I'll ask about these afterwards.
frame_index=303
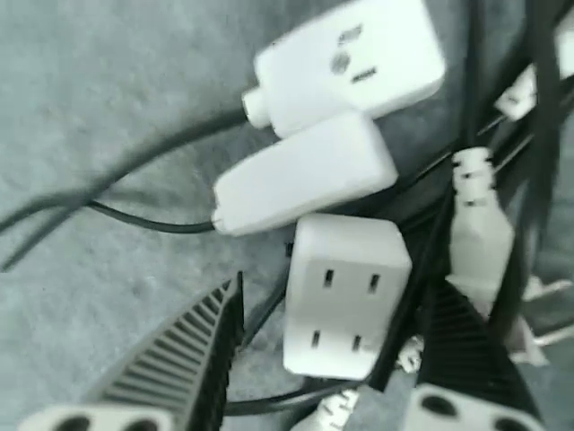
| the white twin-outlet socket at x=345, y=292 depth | 116 millimetres |
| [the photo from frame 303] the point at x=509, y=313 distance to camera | 98 millimetres |
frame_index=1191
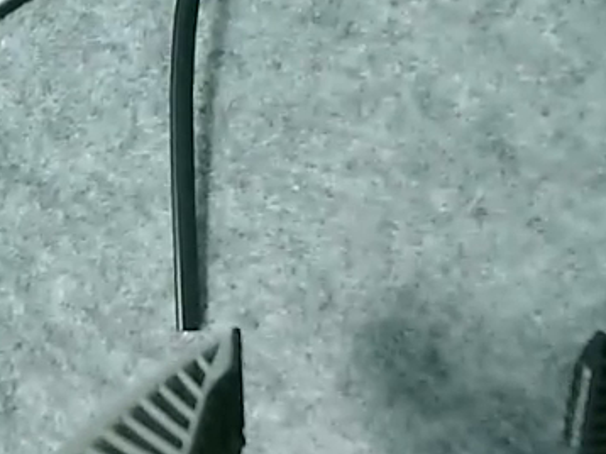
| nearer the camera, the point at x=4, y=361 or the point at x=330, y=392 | The point at x=330, y=392 |
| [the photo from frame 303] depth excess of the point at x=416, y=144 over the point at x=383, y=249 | 22 millimetres |
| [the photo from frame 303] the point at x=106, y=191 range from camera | 179 millimetres |
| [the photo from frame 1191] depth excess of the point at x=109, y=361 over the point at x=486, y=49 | 22 millimetres |
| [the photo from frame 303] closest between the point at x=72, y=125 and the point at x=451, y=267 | The point at x=451, y=267 |
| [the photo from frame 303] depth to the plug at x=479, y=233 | 115 millimetres |
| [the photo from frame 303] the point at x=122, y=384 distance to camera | 83 millimetres |
